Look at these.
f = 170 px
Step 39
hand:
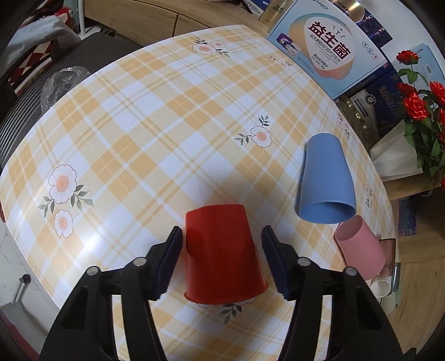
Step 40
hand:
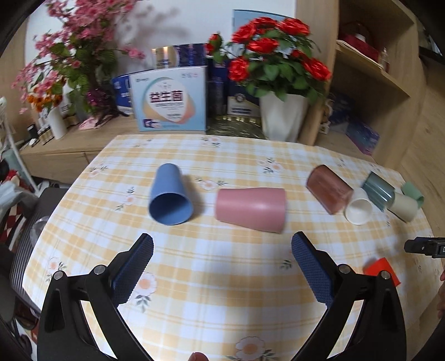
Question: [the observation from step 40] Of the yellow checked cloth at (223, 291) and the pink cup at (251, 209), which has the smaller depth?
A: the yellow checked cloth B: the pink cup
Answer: A: the yellow checked cloth

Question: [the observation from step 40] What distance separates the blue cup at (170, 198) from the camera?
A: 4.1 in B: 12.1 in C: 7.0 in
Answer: B: 12.1 in

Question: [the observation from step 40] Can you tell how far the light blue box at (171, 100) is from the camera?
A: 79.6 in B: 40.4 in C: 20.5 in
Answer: C: 20.5 in

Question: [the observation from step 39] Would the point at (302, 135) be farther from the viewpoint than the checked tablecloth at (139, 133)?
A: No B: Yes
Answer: B: Yes

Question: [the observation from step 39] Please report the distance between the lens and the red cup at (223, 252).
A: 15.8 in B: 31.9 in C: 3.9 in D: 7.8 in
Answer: C: 3.9 in

